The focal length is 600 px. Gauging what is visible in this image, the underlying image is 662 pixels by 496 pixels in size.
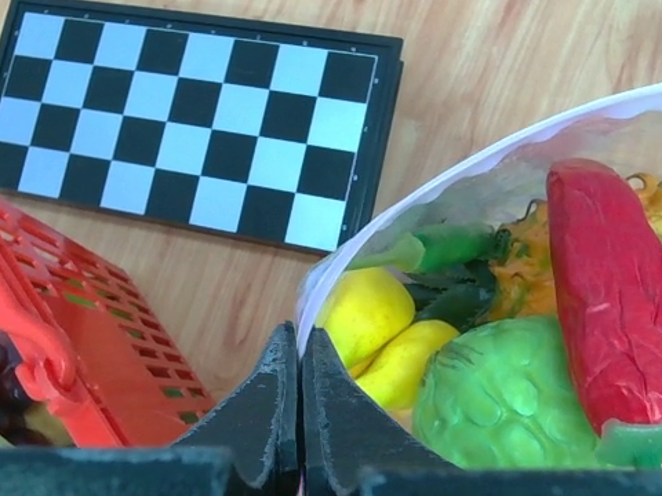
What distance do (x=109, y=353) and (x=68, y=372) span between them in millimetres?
93

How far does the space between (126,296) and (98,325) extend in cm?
9.0

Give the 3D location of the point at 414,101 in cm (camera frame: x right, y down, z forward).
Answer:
(6.2, -11.0, 45.4)

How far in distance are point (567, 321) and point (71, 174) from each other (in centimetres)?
38.7

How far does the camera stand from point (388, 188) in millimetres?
447

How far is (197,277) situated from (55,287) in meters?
0.166

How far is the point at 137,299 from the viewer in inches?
16.63

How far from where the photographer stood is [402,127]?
45.2cm

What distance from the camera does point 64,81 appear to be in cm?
45.4

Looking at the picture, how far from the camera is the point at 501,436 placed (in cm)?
16.3

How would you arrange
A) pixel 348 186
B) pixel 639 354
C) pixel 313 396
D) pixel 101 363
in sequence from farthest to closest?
pixel 348 186
pixel 101 363
pixel 639 354
pixel 313 396

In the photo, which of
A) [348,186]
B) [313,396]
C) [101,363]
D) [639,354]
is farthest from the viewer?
[348,186]

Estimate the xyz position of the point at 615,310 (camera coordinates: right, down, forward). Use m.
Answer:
(0.074, 0.016, 0.157)

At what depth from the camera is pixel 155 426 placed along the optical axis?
0.929 feet

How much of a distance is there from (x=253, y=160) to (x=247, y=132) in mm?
21

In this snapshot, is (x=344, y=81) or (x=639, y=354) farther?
(x=344, y=81)

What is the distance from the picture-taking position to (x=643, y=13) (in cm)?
44.2

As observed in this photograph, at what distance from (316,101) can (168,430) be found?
24.5cm

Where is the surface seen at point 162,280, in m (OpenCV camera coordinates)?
(-0.132, 0.025, 0.458)

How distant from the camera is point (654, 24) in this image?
440 mm

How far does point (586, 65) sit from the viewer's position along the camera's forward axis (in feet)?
1.449

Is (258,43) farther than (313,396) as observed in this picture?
Yes

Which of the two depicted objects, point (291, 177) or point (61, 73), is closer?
point (291, 177)
